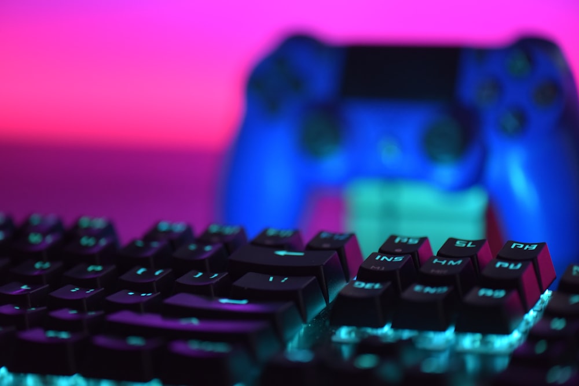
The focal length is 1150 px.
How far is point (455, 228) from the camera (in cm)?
63.2
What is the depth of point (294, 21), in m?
0.72
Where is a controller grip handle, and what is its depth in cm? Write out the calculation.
Pixel: (263, 185)
Endpoints: (260, 138), (266, 226)
Size in pixels = sqrt((266 - 260)**2 + (226 - 138)**2) = 88 px
True size ~ 4.1 cm
Distance = focal length * true size / size in pixels = 1150 * 4.1 / 88 = 53.6 cm
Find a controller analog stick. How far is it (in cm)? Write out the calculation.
Pixel: (321, 133)
Endpoints: (320, 158), (321, 109)
Size in pixels = sqrt((321 - 320)**2 + (158 - 109)**2) = 49 px
True size ~ 2.2 cm
Distance = focal length * true size / size in pixels = 1150 * 2.2 / 49 = 51.6 cm
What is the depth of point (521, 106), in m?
0.49
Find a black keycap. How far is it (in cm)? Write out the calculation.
Pixel: (197, 330)
Endpoints: (107, 319), (279, 342)
Size in pixels = sqrt((279 - 107)**2 + (342 - 319)**2) = 174 px
True size ~ 4.6 cm
Distance = focal length * true size / size in pixels = 1150 * 4.6 / 174 = 30.4 cm
